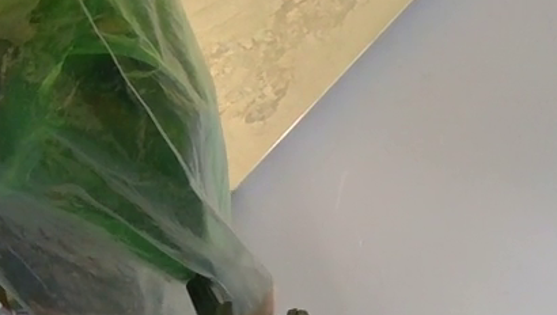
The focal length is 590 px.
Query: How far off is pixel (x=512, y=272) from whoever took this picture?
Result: 75.1 centimetres
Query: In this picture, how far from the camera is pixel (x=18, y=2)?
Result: 17.4 centimetres
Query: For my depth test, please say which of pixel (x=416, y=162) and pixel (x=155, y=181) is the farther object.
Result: Pixel (x=416, y=162)
